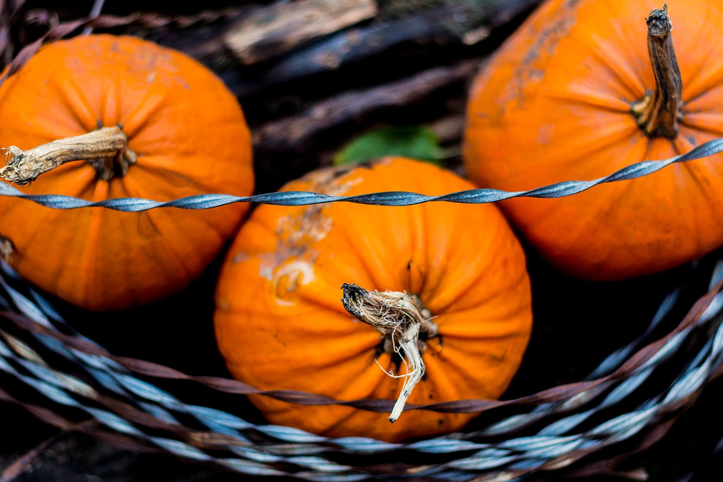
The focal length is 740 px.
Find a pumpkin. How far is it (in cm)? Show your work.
Pixel: (381, 260)
Edge pixels: (214, 316), (528, 283)
Apparent span = sqrt((528 - 214)**2 + (316 - 283)**2) = 316 px
True span ~ 17.0 cm
Distance from the camera = focal length * true span / apparent span = 740 * 17.0 / 316 = 39.8 cm
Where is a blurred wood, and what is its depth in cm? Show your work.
Pixel: (356, 106)
Edge pixels: (253, 143), (482, 61)
Apparent span = sqrt((482 - 253)**2 + (143 - 61)**2) = 243 px
True span ~ 16.5 cm
Distance from the camera = focal length * true span / apparent span = 740 * 16.5 / 243 = 50.2 cm
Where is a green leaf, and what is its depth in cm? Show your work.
Pixel: (391, 146)
Edge pixels: (336, 152), (438, 141)
Apparent span = sqrt((438 - 336)**2 + (152 - 141)**2) = 103 px
True span ~ 7.2 cm
Distance from the camera = focal length * true span / apparent span = 740 * 7.2 / 103 = 51.7 cm
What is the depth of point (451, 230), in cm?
39.9
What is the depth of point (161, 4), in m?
0.529
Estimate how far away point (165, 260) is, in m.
0.415
